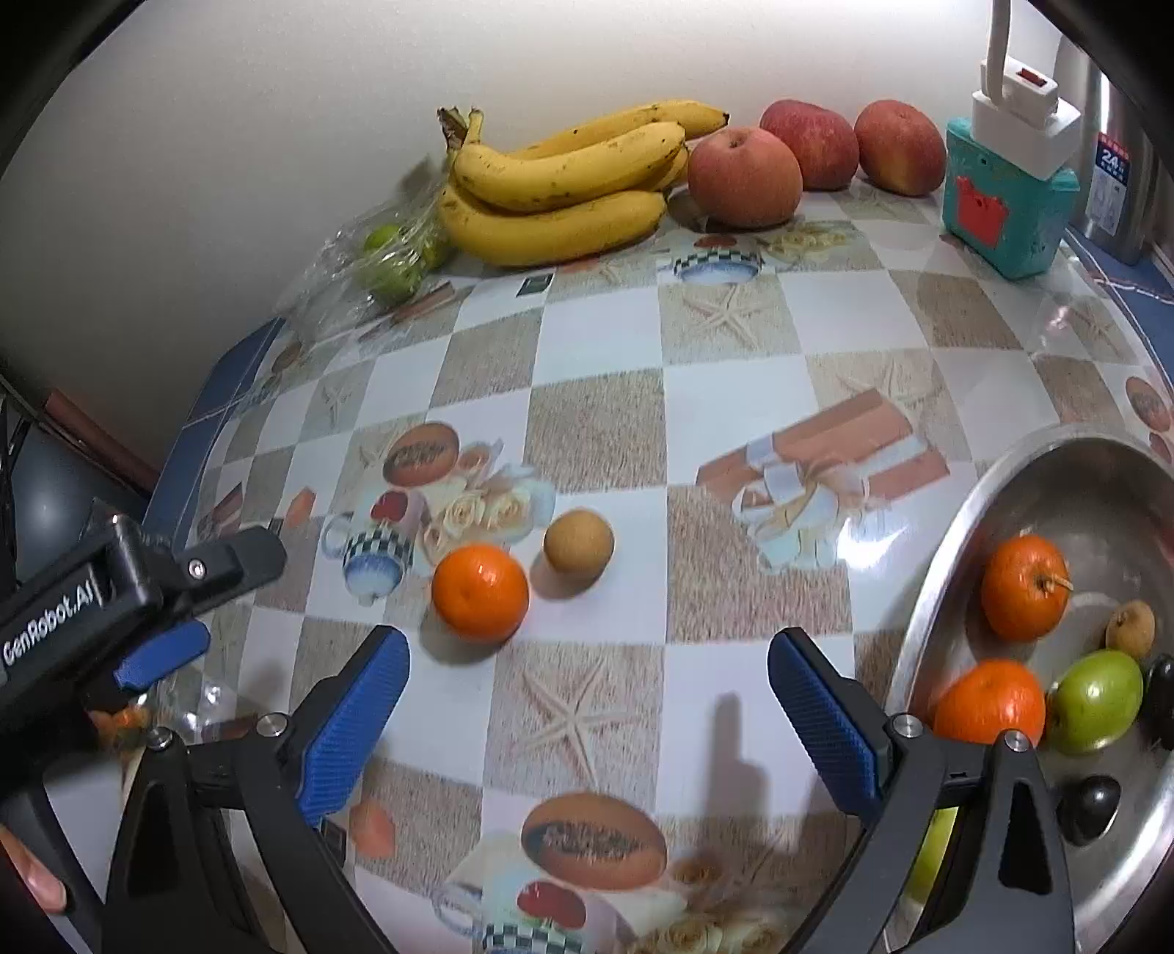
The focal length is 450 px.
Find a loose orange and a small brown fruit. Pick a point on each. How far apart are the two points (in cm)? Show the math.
Loose orange: pixel (479, 591), depth ≈ 15.0 cm
Small brown fruit: pixel (578, 541), depth ≈ 15.5 cm
Offset across the image ≈ 3.8 cm
Depth offset = 15.5 - 15.0 = 0.5 cm
Straight-line distance = √(offset across the image² + depth offset²) = √(3.8² + 0.5²) = 3.8 cm
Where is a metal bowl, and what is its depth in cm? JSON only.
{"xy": [954, 528], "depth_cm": 10.1}
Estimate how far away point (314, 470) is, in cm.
26.4
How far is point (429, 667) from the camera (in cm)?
17.6
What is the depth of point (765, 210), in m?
0.207
